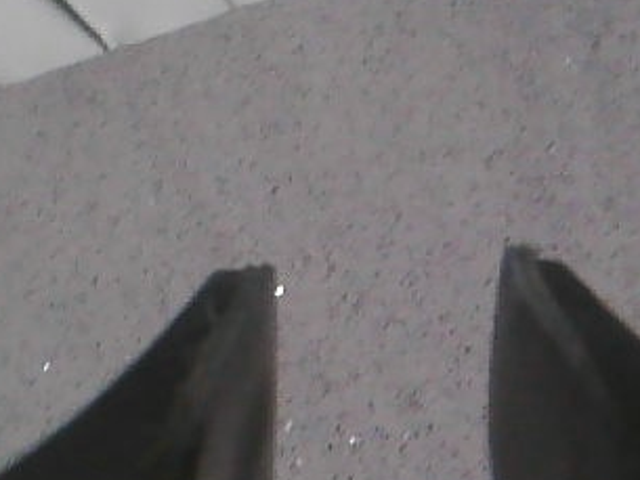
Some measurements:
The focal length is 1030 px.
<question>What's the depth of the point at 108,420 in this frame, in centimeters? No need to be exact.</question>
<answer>9 centimeters, roughly.</answer>
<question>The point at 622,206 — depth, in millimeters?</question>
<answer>503 millimeters from the camera.</answer>
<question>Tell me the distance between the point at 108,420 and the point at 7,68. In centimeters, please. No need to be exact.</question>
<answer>That's roughly 65 centimeters.</answer>
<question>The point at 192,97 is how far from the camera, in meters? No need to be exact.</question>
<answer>0.64 meters or so.</answer>
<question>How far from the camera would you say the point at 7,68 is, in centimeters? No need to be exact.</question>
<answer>Depth: 69 centimeters.</answer>
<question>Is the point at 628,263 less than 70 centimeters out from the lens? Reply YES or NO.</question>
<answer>YES</answer>
